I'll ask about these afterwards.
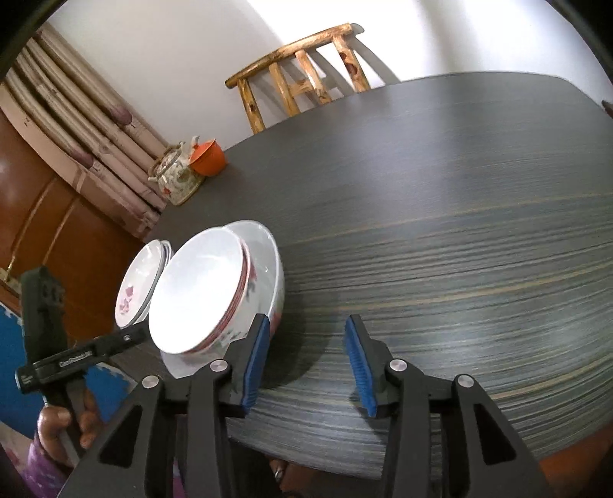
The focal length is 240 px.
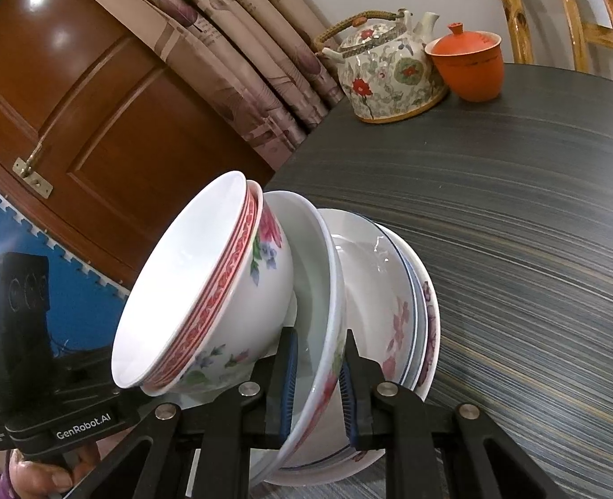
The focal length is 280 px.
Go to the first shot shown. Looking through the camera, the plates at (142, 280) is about 37cm away.
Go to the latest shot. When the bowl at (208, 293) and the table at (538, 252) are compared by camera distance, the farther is the table.
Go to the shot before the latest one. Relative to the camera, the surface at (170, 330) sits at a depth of 16cm.
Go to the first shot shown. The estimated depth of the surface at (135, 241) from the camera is 90cm.
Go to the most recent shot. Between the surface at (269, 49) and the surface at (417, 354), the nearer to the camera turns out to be the surface at (417, 354).
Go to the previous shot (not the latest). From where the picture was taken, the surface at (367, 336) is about 9cm away.
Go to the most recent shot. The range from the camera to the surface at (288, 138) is 71cm.
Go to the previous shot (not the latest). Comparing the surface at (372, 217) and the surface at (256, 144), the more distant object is the surface at (256, 144).
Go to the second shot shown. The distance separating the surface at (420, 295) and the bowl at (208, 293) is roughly 10cm.
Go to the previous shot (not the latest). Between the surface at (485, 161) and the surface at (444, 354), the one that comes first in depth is the surface at (444, 354).
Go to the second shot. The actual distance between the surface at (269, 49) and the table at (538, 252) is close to 73cm.
